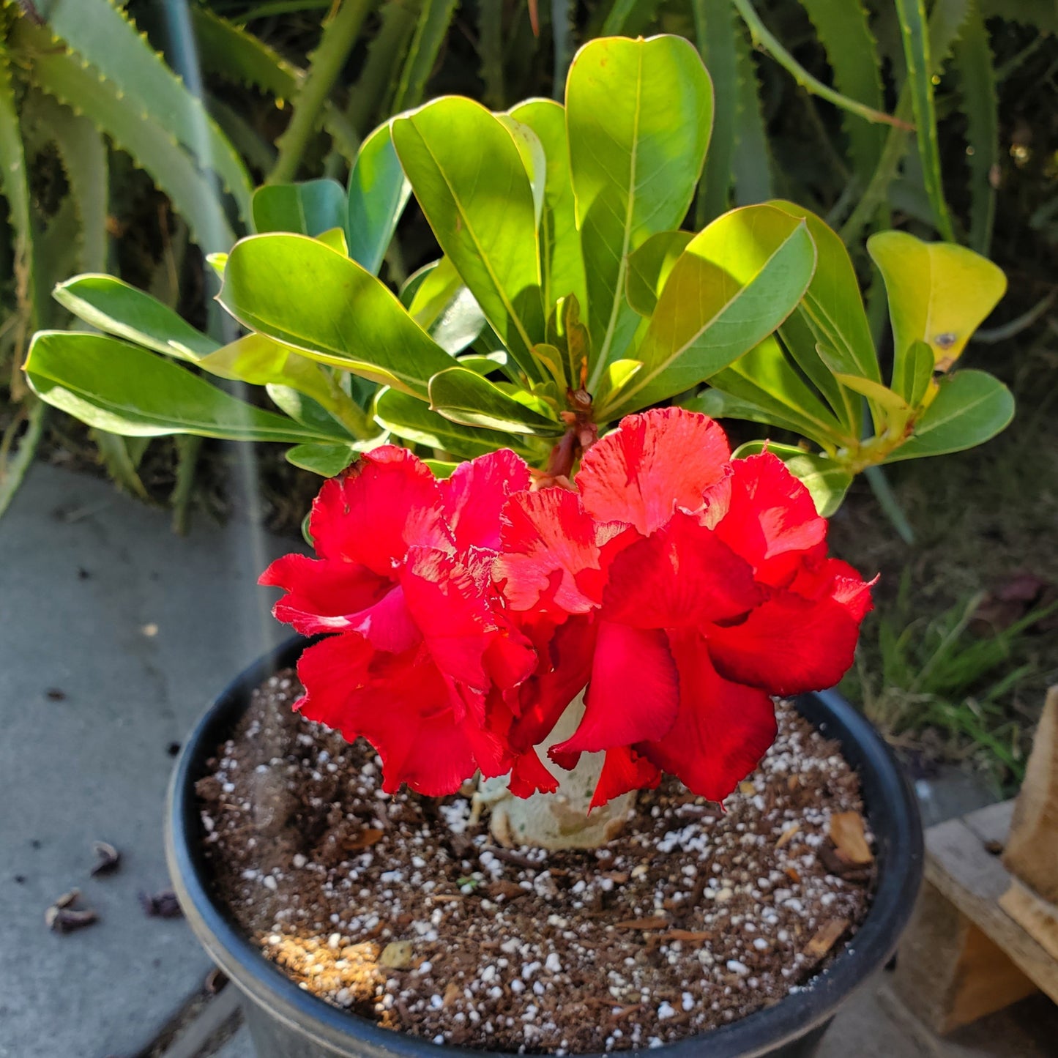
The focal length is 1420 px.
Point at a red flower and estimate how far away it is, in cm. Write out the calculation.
Position in the image: (682, 599)
Edges: (637, 415), (729, 793)
Size in pixels = sqrt((729 - 637)^2 + (793 - 415)^2) = 389 px
Physical size ≈ 10.3 cm
Depth = focal length * physical size / size in pixels = 1420 * 10.3 / 389 = 37.6 cm
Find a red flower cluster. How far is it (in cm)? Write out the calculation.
Position in the image: (570, 611)
Edges: (282, 620), (867, 594)
Size in pixels = sqrt((867 - 282)^2 + (620 - 594)^2) = 586 px
Physical size ≈ 15.6 cm
Depth = focal length * physical size / size in pixels = 1420 * 15.6 / 586 = 37.8 cm
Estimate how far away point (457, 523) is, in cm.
39.4
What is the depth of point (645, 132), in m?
0.433
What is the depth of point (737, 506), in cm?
37.3
